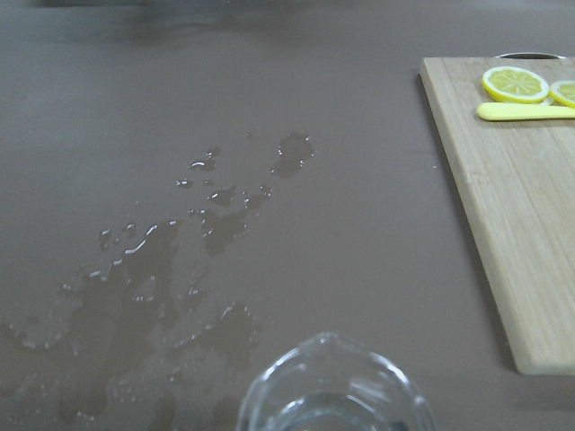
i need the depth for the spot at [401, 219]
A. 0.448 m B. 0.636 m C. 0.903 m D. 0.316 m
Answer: D.
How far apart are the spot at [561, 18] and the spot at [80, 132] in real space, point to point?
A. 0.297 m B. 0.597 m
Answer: B.
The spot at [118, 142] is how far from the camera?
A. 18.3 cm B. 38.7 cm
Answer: B.
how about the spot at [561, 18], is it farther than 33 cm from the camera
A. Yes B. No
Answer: A.
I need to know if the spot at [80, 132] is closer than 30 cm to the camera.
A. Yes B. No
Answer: B.
